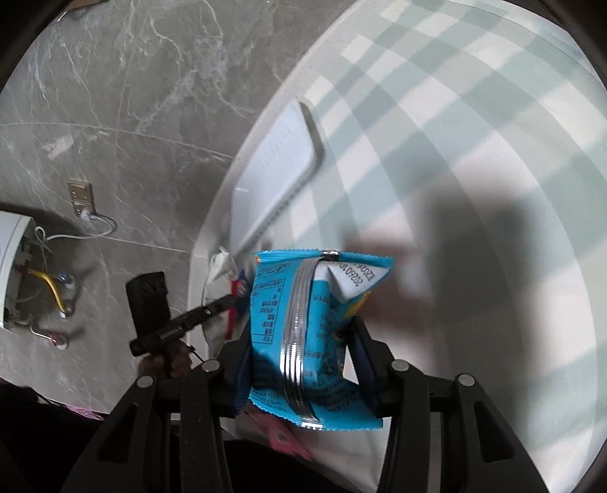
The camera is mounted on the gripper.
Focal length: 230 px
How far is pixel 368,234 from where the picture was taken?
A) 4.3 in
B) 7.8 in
B
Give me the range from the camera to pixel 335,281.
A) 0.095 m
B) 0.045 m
A
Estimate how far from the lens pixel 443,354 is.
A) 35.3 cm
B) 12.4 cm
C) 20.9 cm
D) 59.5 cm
B
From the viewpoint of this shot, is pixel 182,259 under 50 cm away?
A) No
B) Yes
A
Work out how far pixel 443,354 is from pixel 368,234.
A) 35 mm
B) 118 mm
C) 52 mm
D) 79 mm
B
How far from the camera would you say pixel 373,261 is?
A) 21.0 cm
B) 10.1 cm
B
